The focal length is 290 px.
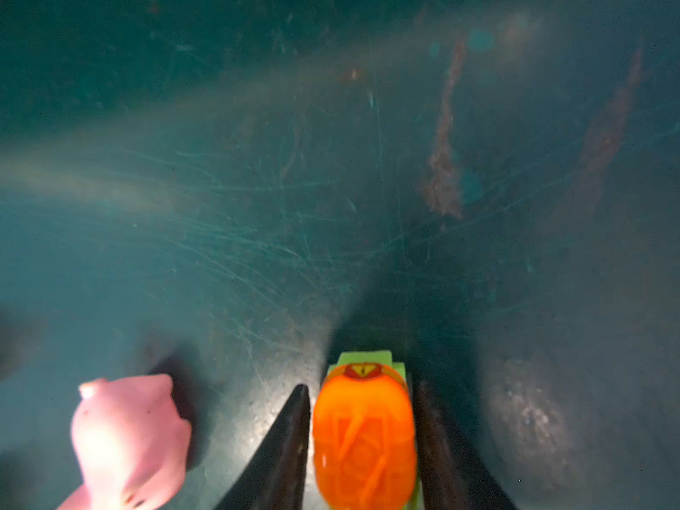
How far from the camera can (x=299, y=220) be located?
0.359 feet

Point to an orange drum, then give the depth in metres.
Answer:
(364, 441), 0.073 metres

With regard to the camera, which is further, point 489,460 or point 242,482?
point 489,460

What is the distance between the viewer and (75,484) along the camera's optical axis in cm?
14.4

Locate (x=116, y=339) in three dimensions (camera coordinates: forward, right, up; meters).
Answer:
(0.135, -0.098, -0.034)

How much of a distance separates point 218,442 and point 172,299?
57mm

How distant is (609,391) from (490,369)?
0.034m

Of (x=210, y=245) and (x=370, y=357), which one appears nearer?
(x=370, y=357)

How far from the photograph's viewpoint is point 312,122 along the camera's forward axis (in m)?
0.106

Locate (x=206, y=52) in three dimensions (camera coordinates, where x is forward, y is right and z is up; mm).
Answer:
(117, -55, 79)

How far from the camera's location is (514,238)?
9.0 centimetres

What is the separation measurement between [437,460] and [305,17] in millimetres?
140

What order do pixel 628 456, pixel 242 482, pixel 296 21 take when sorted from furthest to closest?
1. pixel 296 21
2. pixel 628 456
3. pixel 242 482

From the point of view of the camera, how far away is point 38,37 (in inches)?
5.57

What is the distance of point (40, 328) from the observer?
14.7cm

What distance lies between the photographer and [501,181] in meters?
0.090

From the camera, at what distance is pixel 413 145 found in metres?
0.097

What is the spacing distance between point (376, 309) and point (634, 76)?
10.5 cm
